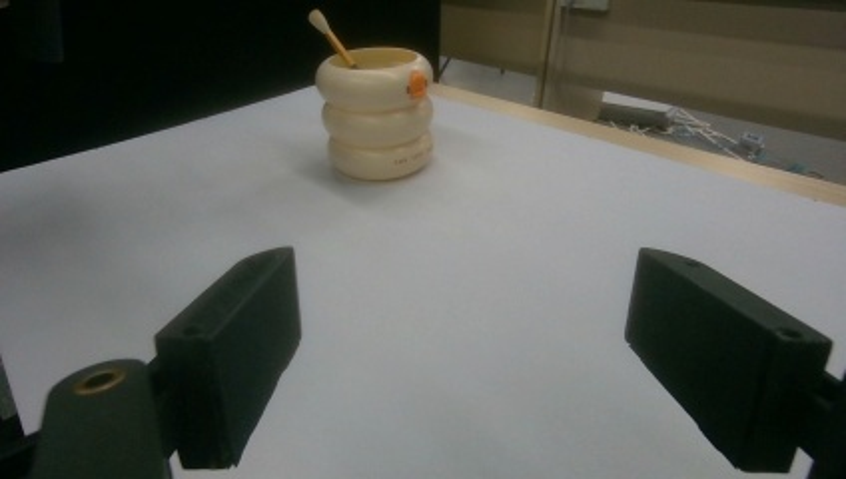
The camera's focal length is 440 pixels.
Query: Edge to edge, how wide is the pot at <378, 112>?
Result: roughly 9.5 cm
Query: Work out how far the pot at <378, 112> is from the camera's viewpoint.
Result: roughly 36.2 cm
